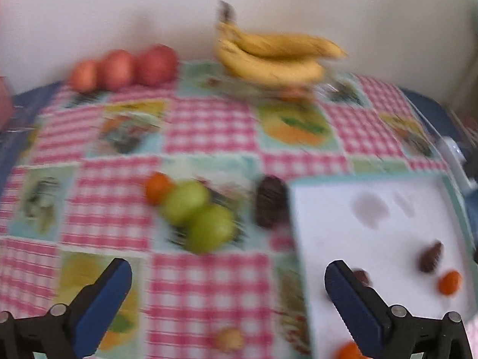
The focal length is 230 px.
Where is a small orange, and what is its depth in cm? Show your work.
Location: (158, 185)
Edge pixels: (146, 200), (166, 175)
Span in the image = √((166 - 146)² + (200 - 175)²) = 32 px
Actual span ≈ 3.4 cm
Depth = focal length · actual span / span in the image = 230 · 3.4 / 32 = 24.4 cm
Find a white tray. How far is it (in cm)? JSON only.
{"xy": [419, 211], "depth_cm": 24.6}
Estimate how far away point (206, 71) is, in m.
0.395
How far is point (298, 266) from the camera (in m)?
0.222
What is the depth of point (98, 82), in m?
0.356
